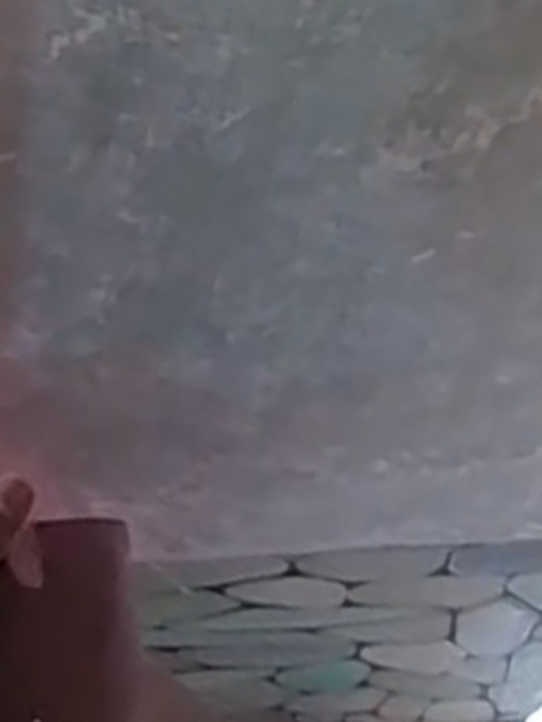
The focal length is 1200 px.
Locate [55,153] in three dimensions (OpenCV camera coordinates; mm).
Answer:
(-84, -80, 456)

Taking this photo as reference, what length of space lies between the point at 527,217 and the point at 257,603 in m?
0.665

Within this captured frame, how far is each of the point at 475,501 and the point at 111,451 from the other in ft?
0.965

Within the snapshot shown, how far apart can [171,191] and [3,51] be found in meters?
0.106

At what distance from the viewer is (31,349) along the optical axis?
60.2 cm

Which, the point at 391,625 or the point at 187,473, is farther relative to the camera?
the point at 391,625

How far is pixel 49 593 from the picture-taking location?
495 mm

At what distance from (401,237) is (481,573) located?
0.614 m

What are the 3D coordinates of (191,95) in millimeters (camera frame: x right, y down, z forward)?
(-29, -97, 428)

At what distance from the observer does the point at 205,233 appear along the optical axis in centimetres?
51.7

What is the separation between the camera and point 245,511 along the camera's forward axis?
0.872 metres

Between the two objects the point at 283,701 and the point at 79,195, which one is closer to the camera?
the point at 79,195

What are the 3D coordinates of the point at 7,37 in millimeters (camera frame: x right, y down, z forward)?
(-89, -109, 393)

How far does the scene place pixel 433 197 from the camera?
50.8 cm

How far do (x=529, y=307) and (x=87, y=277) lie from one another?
230 millimetres

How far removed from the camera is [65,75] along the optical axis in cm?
41.3

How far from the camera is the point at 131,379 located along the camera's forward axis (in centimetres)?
64.6

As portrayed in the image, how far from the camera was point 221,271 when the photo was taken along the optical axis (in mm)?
546

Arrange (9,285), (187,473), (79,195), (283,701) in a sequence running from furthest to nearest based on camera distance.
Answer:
(283,701) → (187,473) → (9,285) → (79,195)

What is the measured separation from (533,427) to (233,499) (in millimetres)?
212

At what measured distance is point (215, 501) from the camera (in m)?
0.841

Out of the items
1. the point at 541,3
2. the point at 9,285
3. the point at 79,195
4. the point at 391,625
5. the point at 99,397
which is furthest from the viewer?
the point at 391,625

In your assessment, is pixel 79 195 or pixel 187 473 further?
pixel 187 473
